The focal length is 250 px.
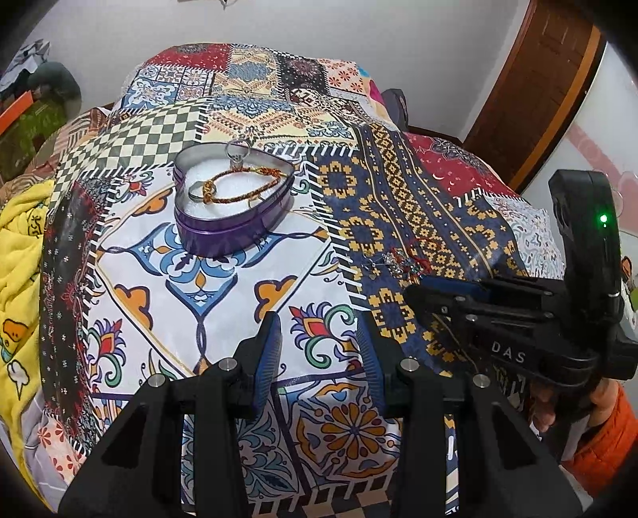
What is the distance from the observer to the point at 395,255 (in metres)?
0.201

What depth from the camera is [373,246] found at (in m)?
0.199

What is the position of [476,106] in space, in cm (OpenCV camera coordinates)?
(136.8, -132.3, 151.4)

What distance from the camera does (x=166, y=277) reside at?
0.137m

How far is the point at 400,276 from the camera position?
0.621ft

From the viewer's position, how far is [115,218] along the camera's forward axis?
0.489ft

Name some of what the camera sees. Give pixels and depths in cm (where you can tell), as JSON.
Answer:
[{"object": "purple heart-shaped tin", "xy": [223, 233], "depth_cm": 14.5}, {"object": "yellow blanket", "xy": [20, 279]}, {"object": "braided bracelet", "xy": [239, 187]}, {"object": "wooden door", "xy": [538, 92]}]

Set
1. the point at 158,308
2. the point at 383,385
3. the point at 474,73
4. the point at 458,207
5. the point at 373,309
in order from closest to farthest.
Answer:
the point at 383,385 → the point at 158,308 → the point at 373,309 → the point at 458,207 → the point at 474,73

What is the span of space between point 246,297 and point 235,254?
0.117ft

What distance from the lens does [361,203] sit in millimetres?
239

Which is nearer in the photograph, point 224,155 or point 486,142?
point 224,155

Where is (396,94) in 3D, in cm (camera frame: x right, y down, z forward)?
(49.5, -106.0, 128.7)

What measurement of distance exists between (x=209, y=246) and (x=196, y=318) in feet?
0.157

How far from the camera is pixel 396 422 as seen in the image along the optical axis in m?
0.106

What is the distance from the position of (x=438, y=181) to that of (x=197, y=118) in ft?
0.961

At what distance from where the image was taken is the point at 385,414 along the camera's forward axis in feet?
0.209

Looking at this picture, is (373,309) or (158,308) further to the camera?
(373,309)

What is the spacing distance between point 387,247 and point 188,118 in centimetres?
25.8
